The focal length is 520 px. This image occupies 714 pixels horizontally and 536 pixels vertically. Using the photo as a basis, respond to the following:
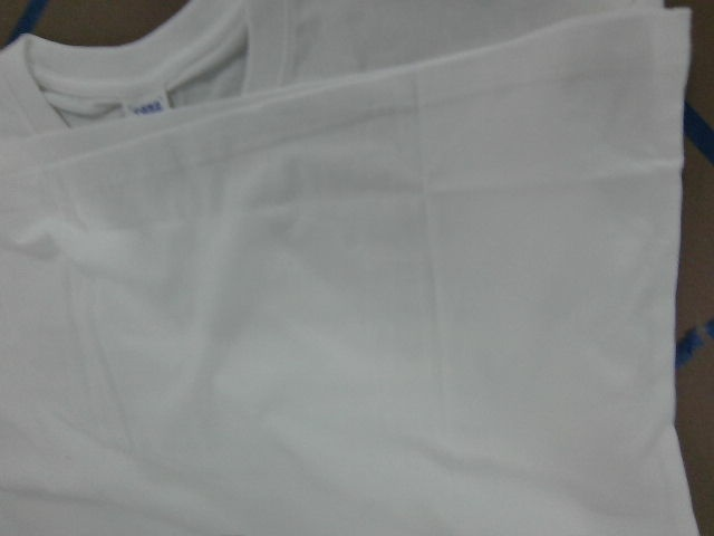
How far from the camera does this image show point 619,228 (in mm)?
265

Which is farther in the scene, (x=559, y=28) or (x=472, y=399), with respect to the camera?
(x=472, y=399)

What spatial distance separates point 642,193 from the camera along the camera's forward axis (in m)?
0.259

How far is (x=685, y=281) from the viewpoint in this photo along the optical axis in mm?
264

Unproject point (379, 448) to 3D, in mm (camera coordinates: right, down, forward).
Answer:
(13, 113, 321)

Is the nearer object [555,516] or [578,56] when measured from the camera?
[578,56]

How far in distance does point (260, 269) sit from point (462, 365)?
0.436 feet

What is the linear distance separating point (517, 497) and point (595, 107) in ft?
0.735

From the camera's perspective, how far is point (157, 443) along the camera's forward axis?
36.0 centimetres

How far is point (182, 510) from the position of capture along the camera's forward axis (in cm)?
36.7

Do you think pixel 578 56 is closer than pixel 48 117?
Yes

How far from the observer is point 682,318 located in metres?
0.268

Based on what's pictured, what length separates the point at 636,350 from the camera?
0.905ft

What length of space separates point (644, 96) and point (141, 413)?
36.1 cm

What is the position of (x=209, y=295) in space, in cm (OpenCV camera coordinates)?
(-9.5, 1.8, 32.7)

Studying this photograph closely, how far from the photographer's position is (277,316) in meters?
0.318

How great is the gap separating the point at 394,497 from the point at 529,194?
0.202 m

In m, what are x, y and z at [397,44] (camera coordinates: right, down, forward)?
(0.021, -0.116, 0.270)

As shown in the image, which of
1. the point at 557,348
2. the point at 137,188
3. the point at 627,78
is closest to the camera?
the point at 627,78

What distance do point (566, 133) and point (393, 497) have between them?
237 mm

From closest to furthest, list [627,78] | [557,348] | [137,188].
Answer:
[627,78] < [557,348] < [137,188]

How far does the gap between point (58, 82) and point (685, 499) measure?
0.440 m

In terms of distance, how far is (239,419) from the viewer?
33.9 cm
